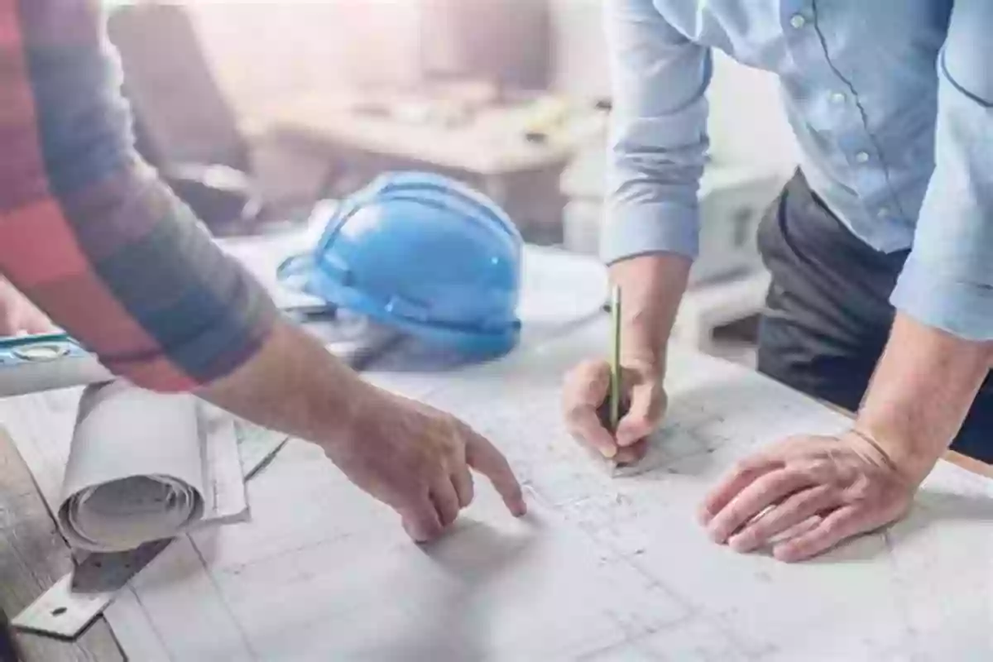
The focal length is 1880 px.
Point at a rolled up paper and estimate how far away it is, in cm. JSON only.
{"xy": [143, 468], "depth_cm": 155.3}
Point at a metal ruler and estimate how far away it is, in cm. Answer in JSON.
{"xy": [122, 566], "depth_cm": 153.1}
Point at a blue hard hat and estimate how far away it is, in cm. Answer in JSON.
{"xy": [421, 263], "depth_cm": 190.4}
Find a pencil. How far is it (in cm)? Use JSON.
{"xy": [615, 357], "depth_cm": 174.6}
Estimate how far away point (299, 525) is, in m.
1.60
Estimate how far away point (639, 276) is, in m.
1.91
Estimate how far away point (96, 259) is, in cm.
132.1
